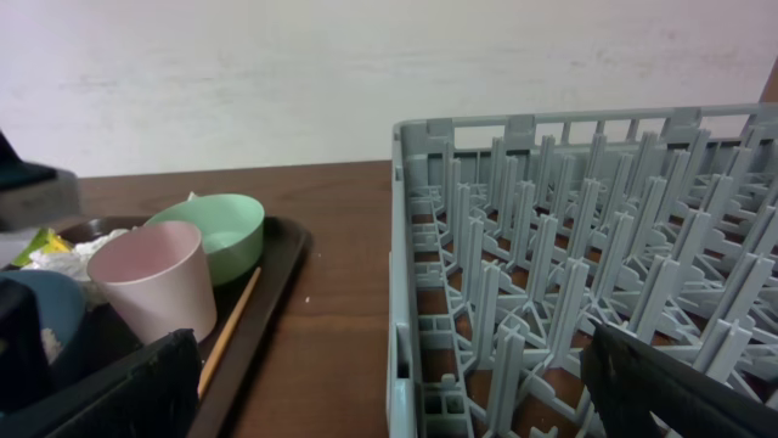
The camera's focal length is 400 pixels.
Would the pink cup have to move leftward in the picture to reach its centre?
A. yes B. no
B
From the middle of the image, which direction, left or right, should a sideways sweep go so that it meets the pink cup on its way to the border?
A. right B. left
B
